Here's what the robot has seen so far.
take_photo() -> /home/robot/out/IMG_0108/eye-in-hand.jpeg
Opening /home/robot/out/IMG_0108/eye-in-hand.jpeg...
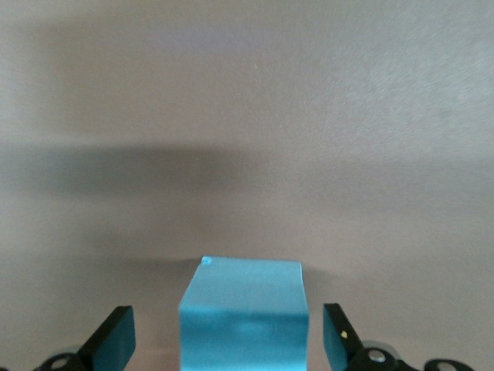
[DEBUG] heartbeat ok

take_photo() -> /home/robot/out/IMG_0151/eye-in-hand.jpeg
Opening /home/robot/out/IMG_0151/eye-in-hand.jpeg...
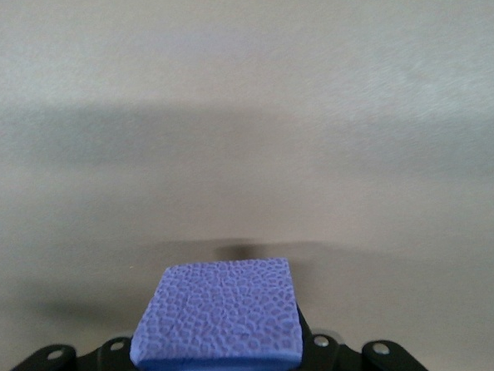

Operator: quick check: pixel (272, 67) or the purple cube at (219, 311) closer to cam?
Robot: the purple cube at (219, 311)
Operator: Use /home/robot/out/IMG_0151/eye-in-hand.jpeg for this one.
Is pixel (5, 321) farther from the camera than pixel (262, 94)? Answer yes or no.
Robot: yes
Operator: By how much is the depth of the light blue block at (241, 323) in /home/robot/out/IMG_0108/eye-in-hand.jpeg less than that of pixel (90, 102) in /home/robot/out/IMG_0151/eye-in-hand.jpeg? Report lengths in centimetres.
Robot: 3.2cm
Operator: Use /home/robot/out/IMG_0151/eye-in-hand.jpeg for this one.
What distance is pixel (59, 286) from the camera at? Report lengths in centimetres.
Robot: ~19.9cm
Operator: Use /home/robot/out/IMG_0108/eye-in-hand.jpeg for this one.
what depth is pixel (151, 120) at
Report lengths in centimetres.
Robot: ~19.1cm
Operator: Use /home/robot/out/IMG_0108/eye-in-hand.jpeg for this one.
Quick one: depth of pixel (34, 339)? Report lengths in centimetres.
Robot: ~22.6cm
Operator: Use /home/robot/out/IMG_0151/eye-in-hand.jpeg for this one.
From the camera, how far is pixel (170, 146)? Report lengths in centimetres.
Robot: ~17.5cm
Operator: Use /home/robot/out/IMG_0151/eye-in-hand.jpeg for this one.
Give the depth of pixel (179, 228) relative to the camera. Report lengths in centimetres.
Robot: ~18.5cm
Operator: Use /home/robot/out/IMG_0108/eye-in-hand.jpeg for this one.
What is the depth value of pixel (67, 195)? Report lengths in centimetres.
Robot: ~20.4cm
